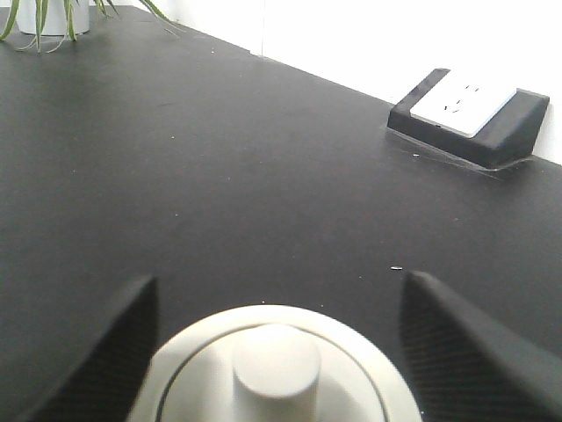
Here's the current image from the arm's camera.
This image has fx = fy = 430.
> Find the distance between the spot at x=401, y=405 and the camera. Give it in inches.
5.0 inches
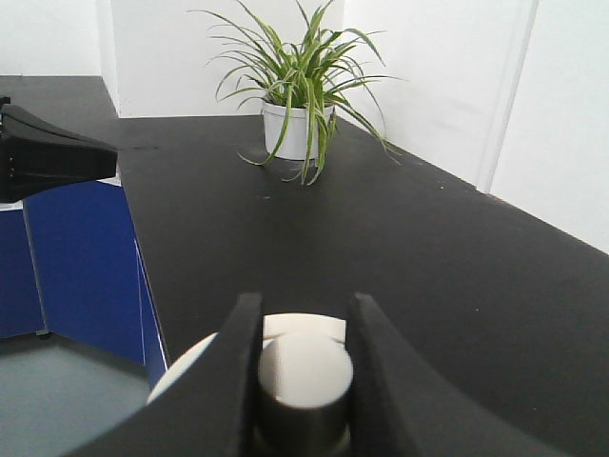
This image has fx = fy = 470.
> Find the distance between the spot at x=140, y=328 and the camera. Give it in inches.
54.0 inches
